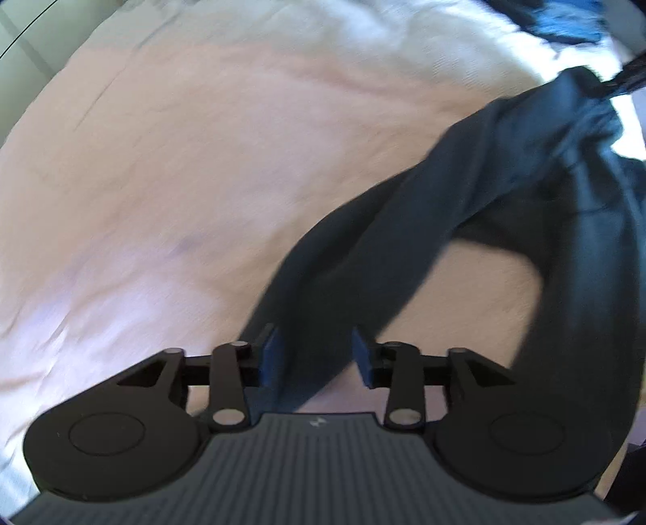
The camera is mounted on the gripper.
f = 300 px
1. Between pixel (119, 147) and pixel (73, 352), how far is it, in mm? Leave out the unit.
303
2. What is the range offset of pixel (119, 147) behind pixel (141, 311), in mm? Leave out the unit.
66
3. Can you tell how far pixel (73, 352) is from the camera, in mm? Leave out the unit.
288
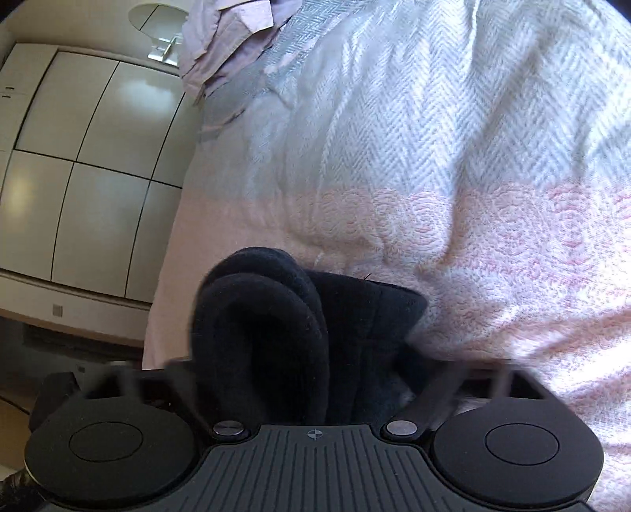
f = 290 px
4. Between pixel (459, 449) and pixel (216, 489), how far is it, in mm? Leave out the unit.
48
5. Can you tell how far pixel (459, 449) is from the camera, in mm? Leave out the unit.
47
